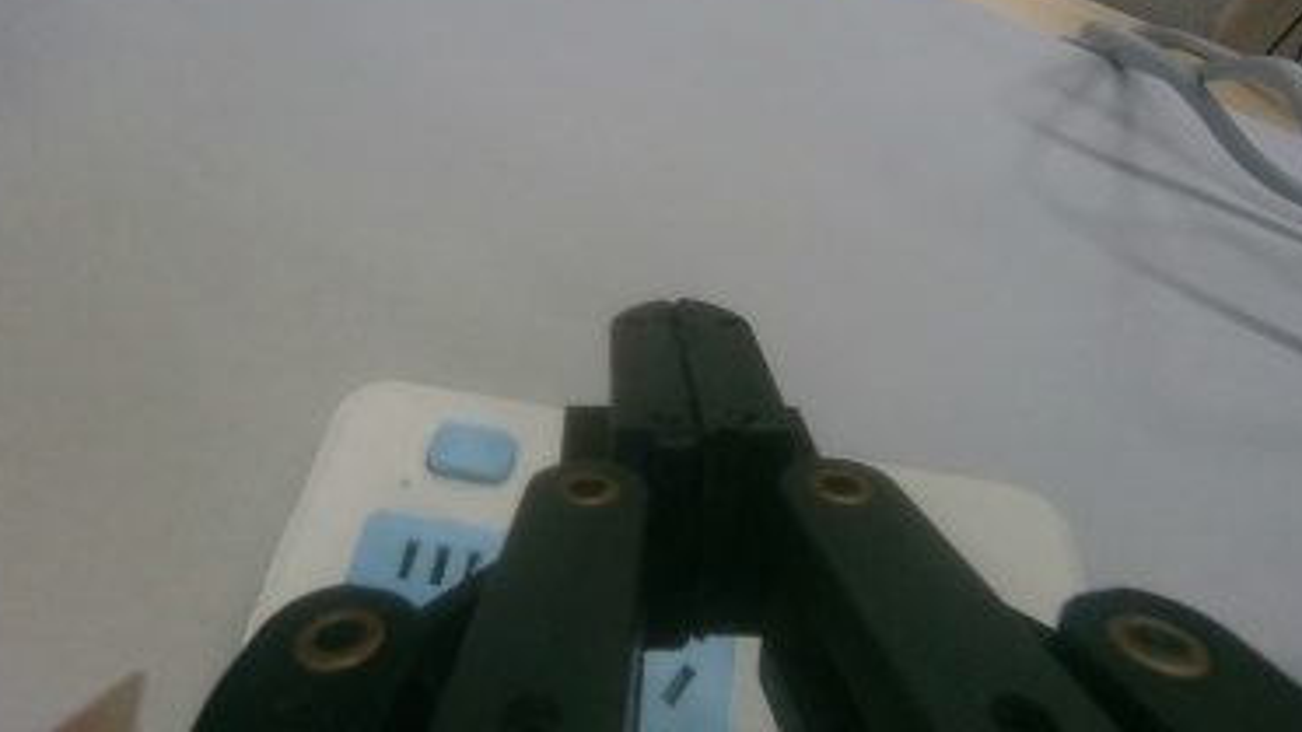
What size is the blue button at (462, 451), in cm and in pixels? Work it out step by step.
Physical size ≈ 1.7 cm
Edge pixels: (432, 448), (512, 458)
Size in the image = √((512 - 432)² + (458 - 448)²) = 81 px
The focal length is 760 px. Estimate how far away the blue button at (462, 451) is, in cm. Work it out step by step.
Depth = focal length × physical size / size in the image = 760 × 1.7 / 81 = 16.0 cm
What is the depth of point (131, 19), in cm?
28.9
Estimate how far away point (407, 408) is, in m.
0.169
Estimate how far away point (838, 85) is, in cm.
31.1
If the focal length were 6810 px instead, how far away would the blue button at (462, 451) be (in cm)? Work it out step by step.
Depth = focal length × physical size / size in the image = 6810 × 1.7 / 81 = 142.9 cm
